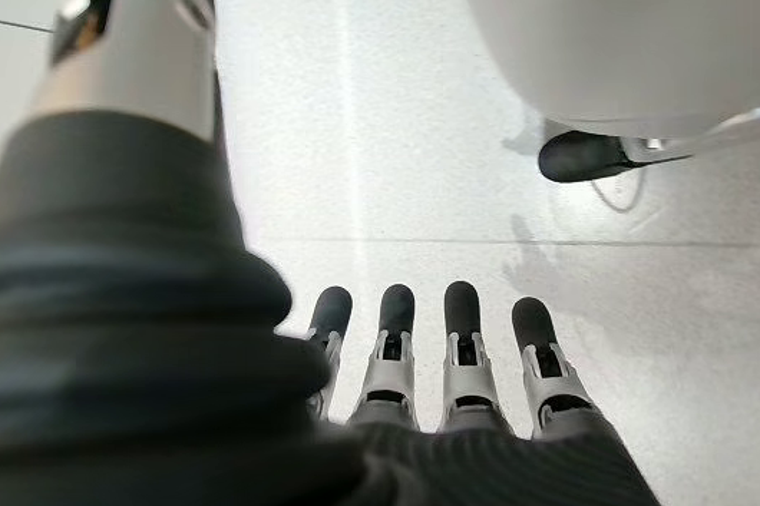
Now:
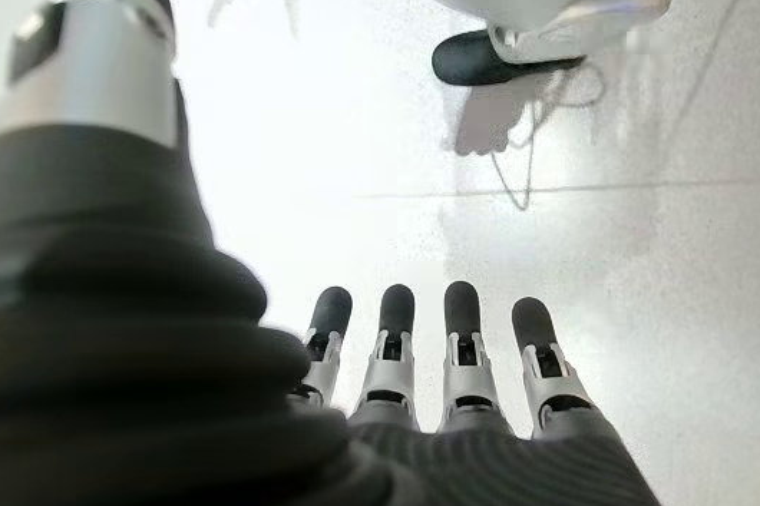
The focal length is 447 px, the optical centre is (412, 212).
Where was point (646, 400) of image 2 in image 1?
[668, 443]
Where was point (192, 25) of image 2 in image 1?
[247, 86]
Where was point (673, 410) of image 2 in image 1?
[697, 455]
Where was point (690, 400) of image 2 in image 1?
[715, 446]
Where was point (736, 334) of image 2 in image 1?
out of view
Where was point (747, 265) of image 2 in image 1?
out of view
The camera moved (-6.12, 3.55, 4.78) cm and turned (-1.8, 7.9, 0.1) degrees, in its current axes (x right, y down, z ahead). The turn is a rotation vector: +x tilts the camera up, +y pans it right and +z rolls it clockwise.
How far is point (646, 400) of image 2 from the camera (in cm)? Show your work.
Same point in image 1: (668, 443)
Lens distortion: too large to triangulate
Estimated depth ~ 61.9 cm
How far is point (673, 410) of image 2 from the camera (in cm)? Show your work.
Same point in image 1: (697, 455)
Lens distortion: too large to triangulate
Estimated depth ~ 61.5 cm
